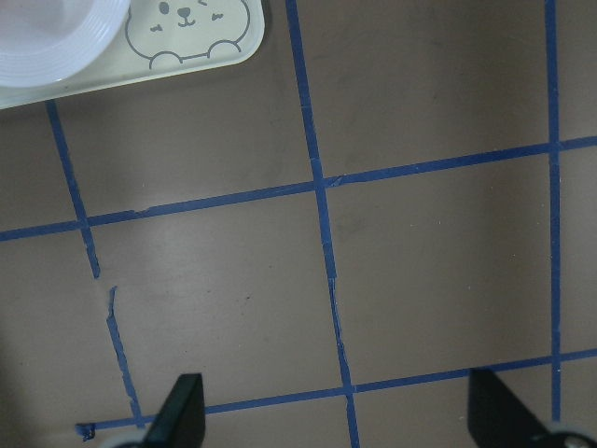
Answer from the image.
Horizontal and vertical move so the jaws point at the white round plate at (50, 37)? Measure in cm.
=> 24.2cm left; 20.7cm up
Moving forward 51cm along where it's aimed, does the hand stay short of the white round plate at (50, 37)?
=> nope
